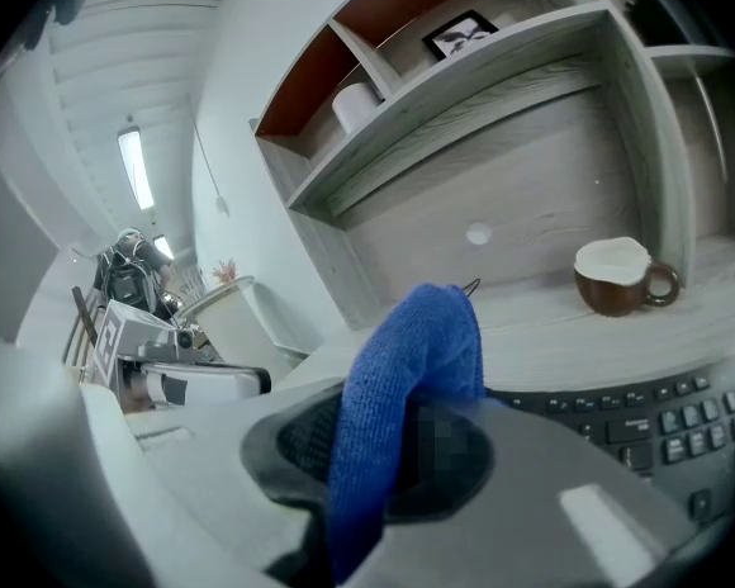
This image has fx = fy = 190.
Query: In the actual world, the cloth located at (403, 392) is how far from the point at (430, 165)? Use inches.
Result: 14.9
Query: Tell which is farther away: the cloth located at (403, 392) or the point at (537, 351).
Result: point at (537, 351)
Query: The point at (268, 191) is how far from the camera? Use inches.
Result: 27.8
